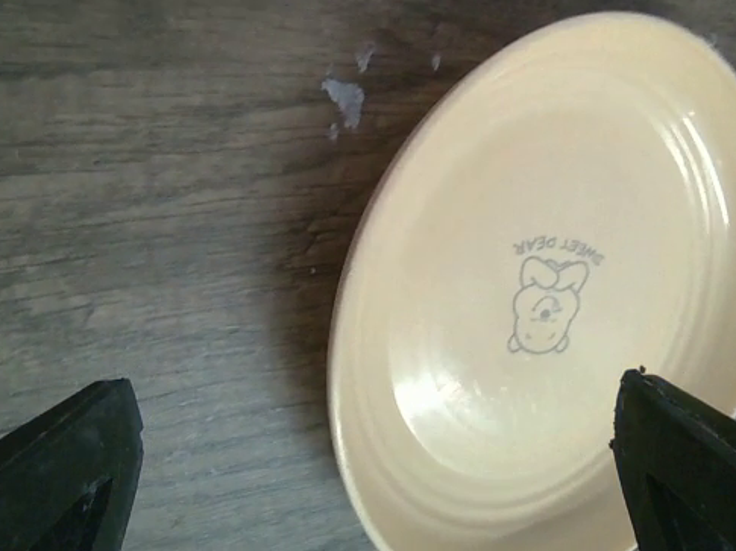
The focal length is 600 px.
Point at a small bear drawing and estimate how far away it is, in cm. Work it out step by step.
Location: (547, 298)
Edge pixels: (534, 352), (557, 262)
Apparent size = √((557 − 534)² + (352 − 262)²) = 93 px
Real size ≈ 3.4 cm
Depth = focal length × real size / apparent size = 600 × 3.4 / 93 = 21.9 cm
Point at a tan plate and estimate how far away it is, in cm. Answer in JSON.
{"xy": [571, 229], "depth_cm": 21.5}
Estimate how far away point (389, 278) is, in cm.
18.1
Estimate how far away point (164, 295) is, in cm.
15.6
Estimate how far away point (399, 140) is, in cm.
18.2
